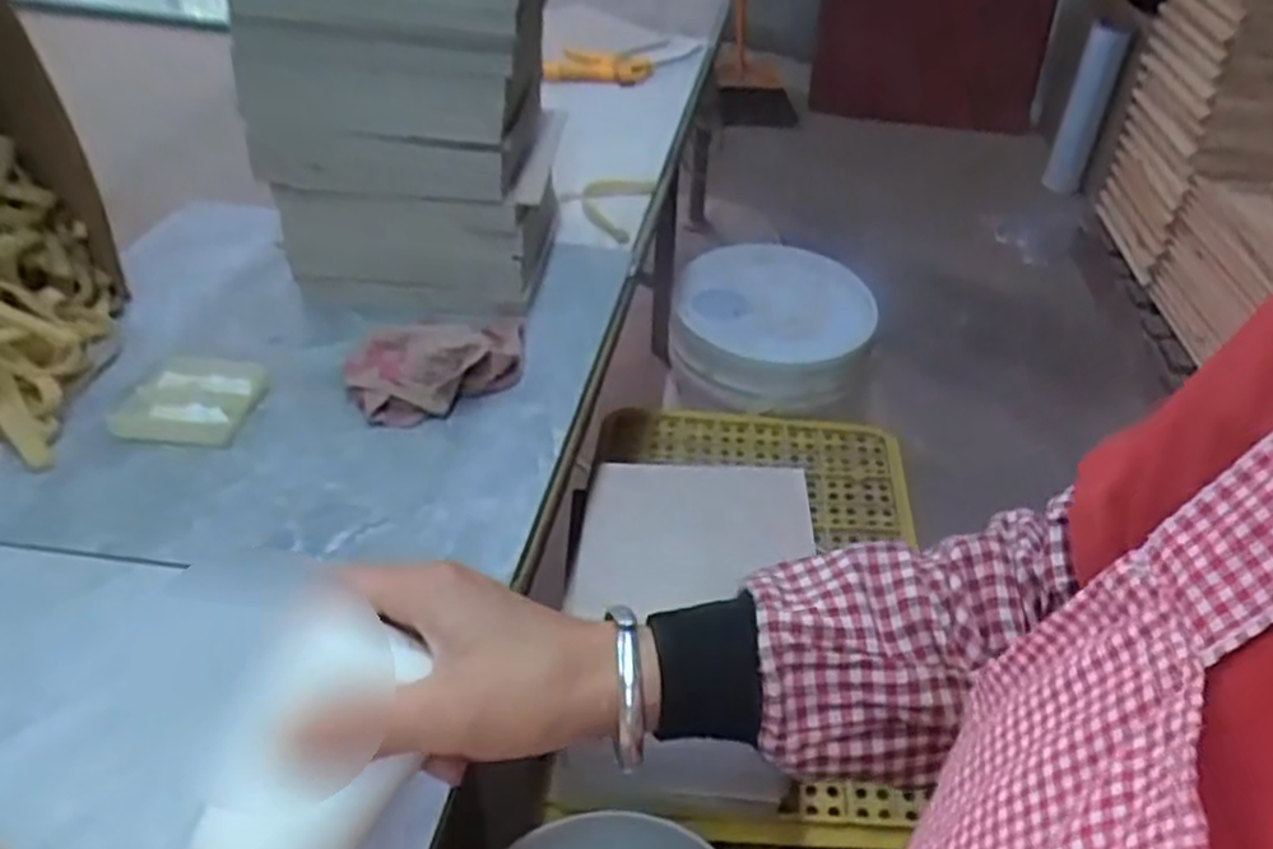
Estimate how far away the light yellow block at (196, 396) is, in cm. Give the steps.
Edge pixels: (109, 429), (266, 370)
Real span ≈ 10.9 cm
Span in the image = √((266 - 109)² + (429 - 370)²) = 168 px
Focal length ≈ 910 px
Distance from the camera = focal length · real span / span in the image = 910 · 10.9 / 168 = 59.0 cm
